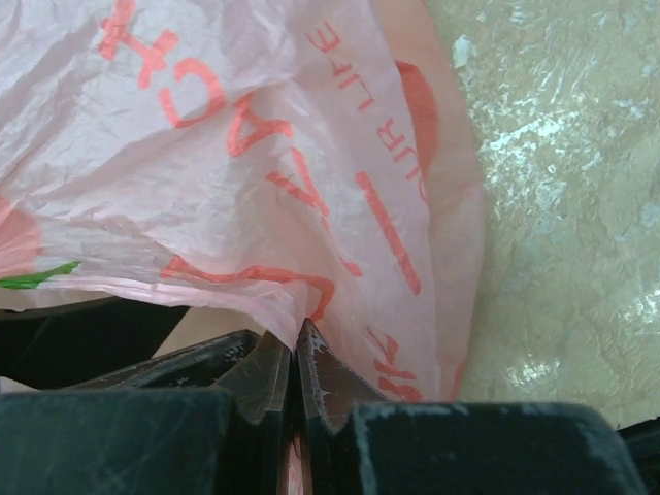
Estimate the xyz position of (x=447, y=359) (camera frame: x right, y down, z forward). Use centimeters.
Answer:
(6.1, 5.9, 23.9)

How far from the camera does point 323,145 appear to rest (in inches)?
6.72

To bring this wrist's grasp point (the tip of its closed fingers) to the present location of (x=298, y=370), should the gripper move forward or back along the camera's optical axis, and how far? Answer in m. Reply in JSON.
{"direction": "back", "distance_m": 0.050}

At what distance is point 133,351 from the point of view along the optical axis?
0.218 metres

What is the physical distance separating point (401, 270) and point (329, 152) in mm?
52

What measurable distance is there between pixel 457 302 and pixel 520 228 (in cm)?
5.0

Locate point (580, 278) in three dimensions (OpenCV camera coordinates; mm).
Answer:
(125, 16, 230)

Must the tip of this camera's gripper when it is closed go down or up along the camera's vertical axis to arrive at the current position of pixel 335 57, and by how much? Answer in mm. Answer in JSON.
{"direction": "up", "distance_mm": 106}

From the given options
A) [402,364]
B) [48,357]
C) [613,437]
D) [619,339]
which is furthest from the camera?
[619,339]

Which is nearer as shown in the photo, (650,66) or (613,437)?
(613,437)

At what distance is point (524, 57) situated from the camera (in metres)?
0.231

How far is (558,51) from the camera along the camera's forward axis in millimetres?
226

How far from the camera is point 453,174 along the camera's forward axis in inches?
9.28

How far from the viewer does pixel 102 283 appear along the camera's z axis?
0.645 ft

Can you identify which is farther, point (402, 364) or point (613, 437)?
point (402, 364)

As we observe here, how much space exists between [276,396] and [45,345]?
0.164 m

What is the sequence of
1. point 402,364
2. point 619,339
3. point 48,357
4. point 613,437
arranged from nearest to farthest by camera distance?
point 613,437, point 402,364, point 48,357, point 619,339

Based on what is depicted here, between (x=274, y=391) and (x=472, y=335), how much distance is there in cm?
19.1

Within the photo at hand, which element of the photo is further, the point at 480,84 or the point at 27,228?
the point at 480,84

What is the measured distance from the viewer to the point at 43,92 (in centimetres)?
21.5

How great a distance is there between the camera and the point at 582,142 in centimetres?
22.5

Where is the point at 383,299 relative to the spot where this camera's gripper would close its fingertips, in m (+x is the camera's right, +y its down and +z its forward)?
(0.031, -0.009, 0.018)

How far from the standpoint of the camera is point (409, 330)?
0.174 meters

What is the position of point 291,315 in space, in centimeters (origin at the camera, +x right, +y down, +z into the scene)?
(-1.2, 2.1, 13.7)

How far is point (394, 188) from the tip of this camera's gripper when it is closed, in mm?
68

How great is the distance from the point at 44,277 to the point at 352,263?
14.9 centimetres

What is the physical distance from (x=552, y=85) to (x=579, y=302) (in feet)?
0.358
